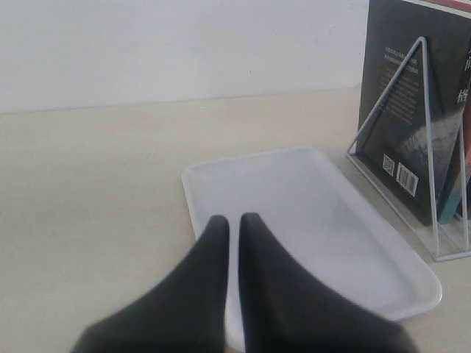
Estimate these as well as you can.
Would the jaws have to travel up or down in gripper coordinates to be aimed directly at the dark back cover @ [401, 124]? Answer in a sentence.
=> Move the gripper down.
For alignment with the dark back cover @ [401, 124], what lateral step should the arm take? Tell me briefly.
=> Looks like 17.2 cm to the right.
